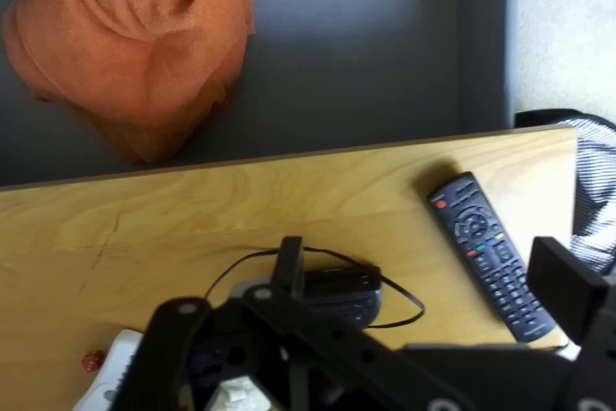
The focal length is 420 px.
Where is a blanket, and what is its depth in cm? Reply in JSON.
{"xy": [137, 69], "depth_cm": 46.9}
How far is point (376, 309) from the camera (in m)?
0.437
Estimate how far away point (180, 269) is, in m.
0.442
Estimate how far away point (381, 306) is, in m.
0.474
